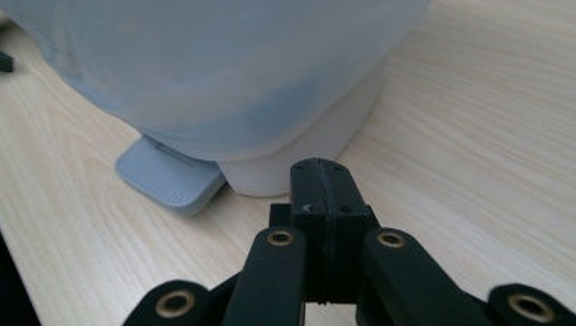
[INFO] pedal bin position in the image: x=229, y=54
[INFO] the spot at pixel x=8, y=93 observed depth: 0.302 m.
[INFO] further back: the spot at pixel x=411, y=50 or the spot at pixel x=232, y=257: The spot at pixel x=411, y=50.
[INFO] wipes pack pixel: Not in this picture.
